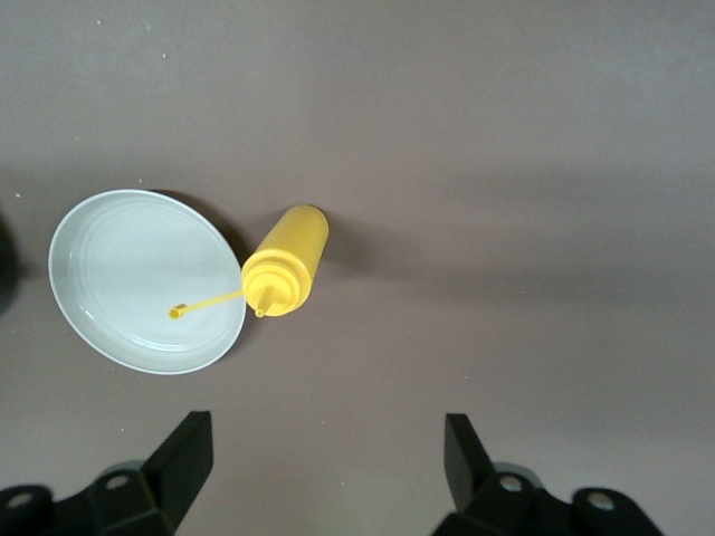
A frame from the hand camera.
Which is closer to where the photo was taken from, the surface at 199,200 or the surface at 364,382?
(A) the surface at 364,382
(B) the surface at 199,200
=> B
Please identify which of the surface at 577,480 and the surface at 666,231 is nearest the camera.
(A) the surface at 666,231
(B) the surface at 577,480
=> A
Roughly how far is the surface at 577,480 from the surface at 291,102 in the actual scene?
(A) 53 centimetres
(B) 173 centimetres
(C) 79 centimetres
(D) 117 centimetres
=> A
Verify: the surface at 254,319 has smaller depth from the camera than the surface at 291,102.
(A) Yes
(B) No
=> B
Could you estimate how far the surface at 646,343 is from the camera?
(A) 44 centimetres
(B) 24 centimetres
=> A
